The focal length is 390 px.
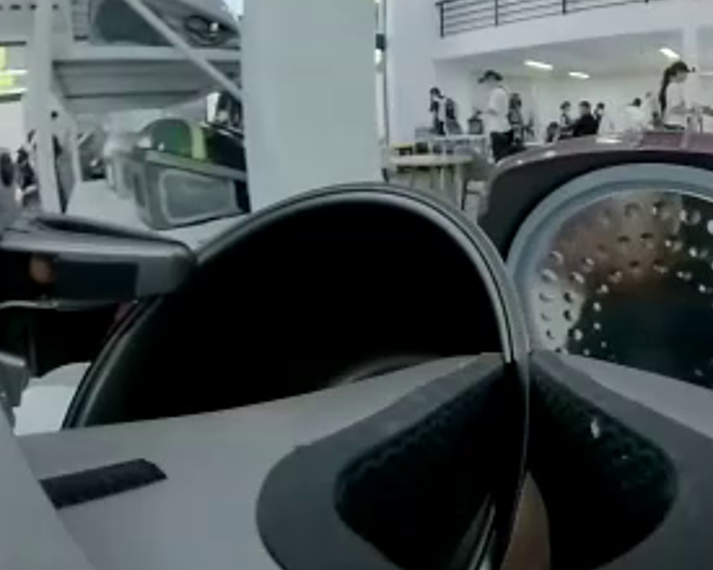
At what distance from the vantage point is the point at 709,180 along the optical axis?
13.8 cm

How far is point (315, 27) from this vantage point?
74.8 centimetres

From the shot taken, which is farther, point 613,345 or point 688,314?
point 613,345

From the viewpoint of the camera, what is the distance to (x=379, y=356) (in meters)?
0.204

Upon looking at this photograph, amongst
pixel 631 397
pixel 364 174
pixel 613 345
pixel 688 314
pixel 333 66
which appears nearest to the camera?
pixel 631 397

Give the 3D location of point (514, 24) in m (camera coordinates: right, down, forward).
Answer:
(2.354, -4.258, 5.090)

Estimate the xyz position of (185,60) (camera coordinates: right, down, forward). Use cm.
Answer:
(-45.4, -50.0, 89.0)

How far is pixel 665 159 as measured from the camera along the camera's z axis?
15.2 cm

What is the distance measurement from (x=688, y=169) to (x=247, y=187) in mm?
1034

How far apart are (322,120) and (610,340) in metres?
0.753

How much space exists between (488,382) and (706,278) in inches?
7.00

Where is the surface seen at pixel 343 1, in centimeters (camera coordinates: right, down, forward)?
(-7.5, -61.0, 74.9)

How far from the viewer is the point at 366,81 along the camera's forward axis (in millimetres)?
846

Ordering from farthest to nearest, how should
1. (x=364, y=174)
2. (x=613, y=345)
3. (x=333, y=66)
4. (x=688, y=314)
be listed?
(x=364, y=174) → (x=333, y=66) → (x=613, y=345) → (x=688, y=314)

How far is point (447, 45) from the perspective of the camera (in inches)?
244.63

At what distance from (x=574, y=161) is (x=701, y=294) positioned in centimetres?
11.6

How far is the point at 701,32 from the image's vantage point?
2.920m

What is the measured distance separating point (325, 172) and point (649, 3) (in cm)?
579.1

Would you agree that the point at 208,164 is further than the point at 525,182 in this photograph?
Yes

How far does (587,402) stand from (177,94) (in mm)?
1900

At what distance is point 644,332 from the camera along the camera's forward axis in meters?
0.219

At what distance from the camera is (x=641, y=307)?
0.212 metres

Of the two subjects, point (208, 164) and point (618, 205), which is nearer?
point (618, 205)
